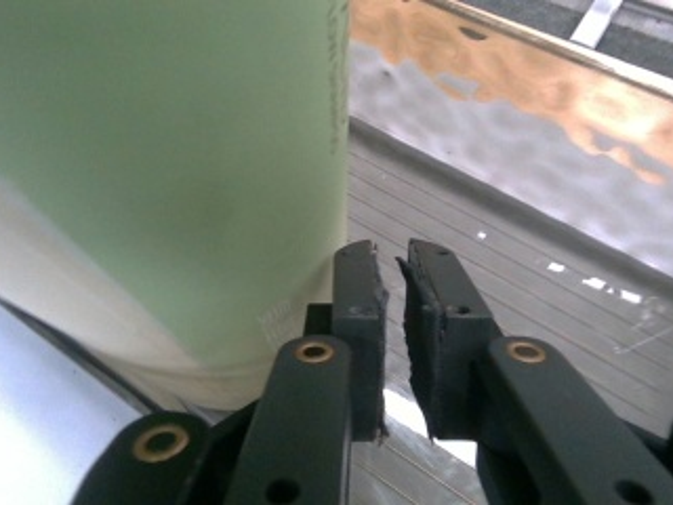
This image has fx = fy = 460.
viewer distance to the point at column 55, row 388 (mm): 171
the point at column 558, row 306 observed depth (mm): 180
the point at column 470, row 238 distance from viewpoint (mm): 195
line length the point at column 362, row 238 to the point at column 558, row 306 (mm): 84
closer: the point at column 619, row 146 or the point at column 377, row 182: point at column 619, row 146
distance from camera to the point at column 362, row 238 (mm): 196
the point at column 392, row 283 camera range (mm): 186
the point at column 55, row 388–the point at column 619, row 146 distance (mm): 221
